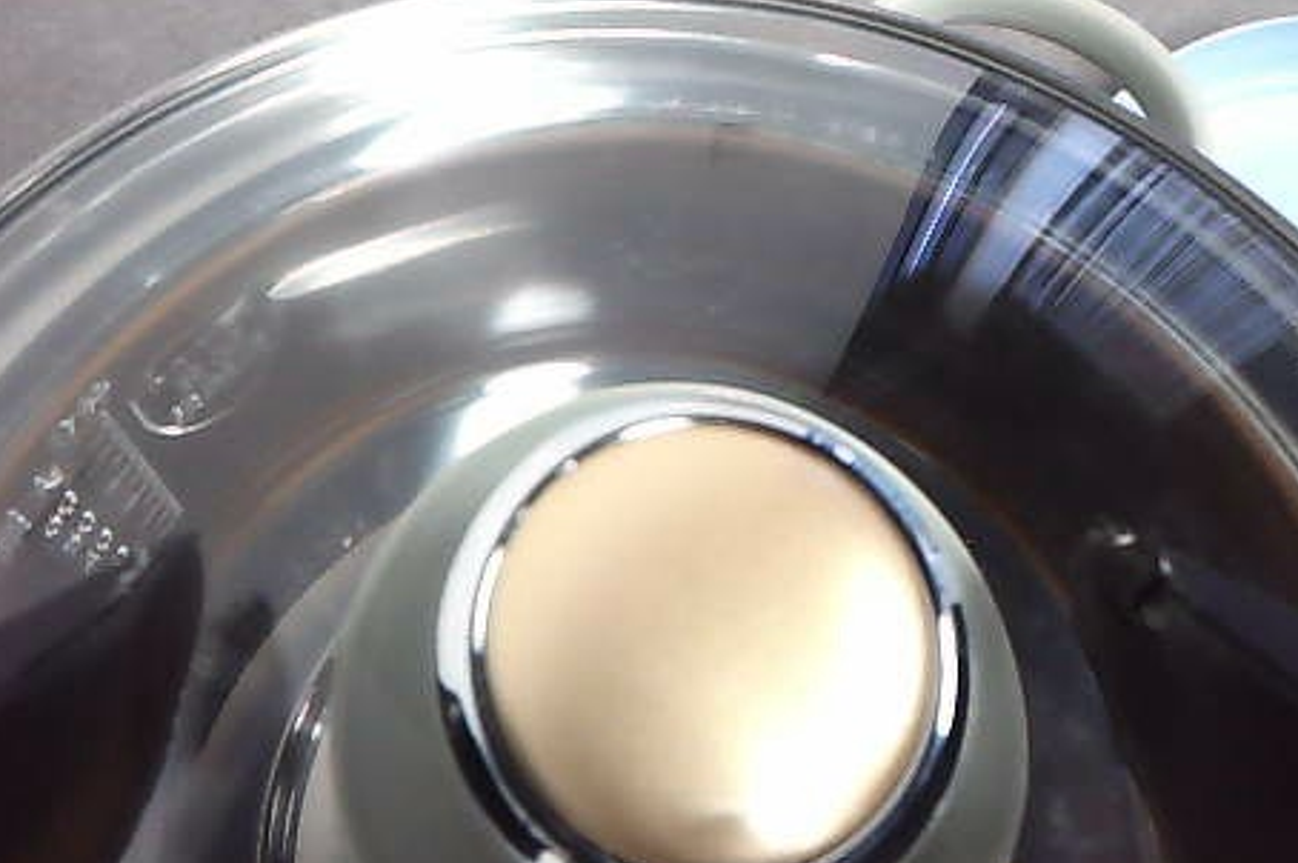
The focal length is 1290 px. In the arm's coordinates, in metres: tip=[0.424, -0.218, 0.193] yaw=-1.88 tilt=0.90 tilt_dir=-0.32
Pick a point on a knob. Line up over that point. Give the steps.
Knob: at (710, 667)
Going straight down, the gripper lands at: (643, 569)
Error right in the image ≈ 0.006 m
Error up in the image ≈ -0.014 m
Image right, in the arm's axes = (cos(yaw), sin(yaw)) = (cos(-1.88), sin(-1.88)) = (-0.304, -0.953)
Image up, in the arm's axes = (-sin(yaw), cos(yaw)) = (0.953, -0.304)
Move = error right * image right + error up * image up = 0.006 * (-0.304, -0.953) + (-0.014) * (0.953, -0.304) = (-0.015, -0.001) m
Target = tip + move = (0.424, -0.218) + (-0.015, -0.001) = (0.409, -0.219) m
Length of the move = sqrt((-0.015)^2 + (-0.001)^2) = 0.015 m
Lined up before the move (within 0.02 m)? 0.015 < 0.02, so yes
